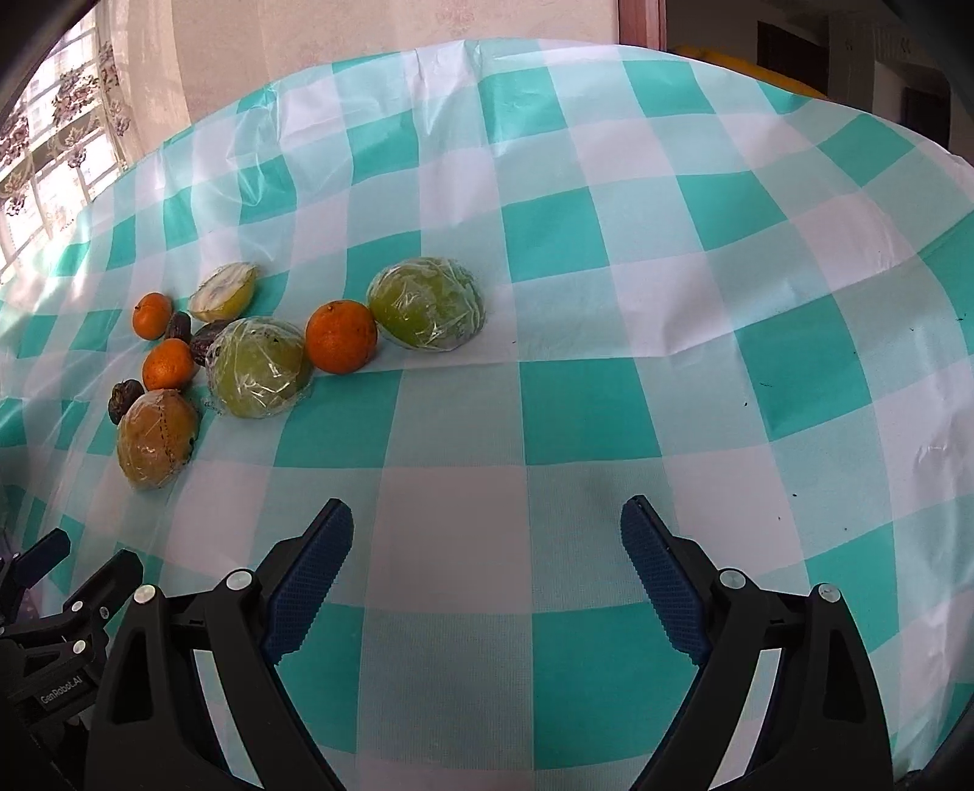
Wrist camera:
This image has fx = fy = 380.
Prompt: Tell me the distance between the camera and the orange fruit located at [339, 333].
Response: 168 mm

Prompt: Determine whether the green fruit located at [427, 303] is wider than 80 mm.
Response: No

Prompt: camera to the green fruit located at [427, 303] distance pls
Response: 169 mm

